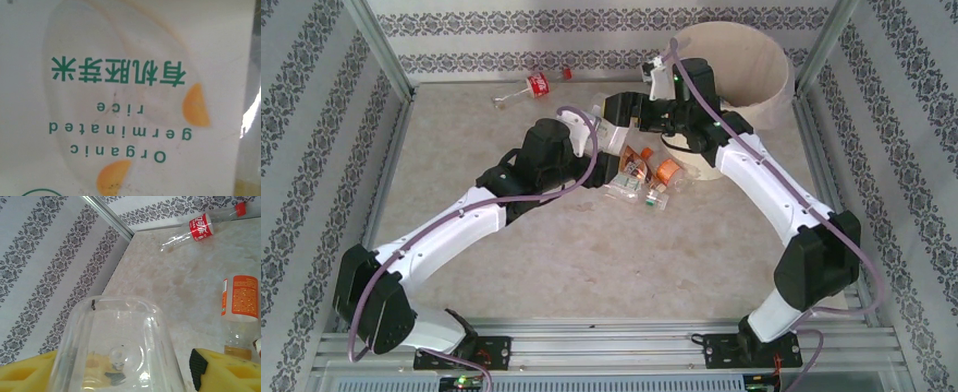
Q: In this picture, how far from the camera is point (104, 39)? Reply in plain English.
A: From the look of it, point (104, 39) is 0.053m from the camera.
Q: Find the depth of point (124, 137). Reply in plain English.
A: The camera is separated from point (124, 137) by 0.055m.
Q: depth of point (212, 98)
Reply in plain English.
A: From where the picture was taken, point (212, 98) is about 0.055m away.
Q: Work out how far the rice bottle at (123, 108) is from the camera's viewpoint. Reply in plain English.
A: Seen from the camera, the rice bottle at (123, 108) lies at a depth of 0.055m.
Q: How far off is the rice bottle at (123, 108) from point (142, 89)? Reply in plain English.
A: A straight line from point (142, 89) to the rice bottle at (123, 108) would be 0.006m long.
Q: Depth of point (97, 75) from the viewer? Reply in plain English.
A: Along the camera's viewing axis, point (97, 75) is 0.054m out.
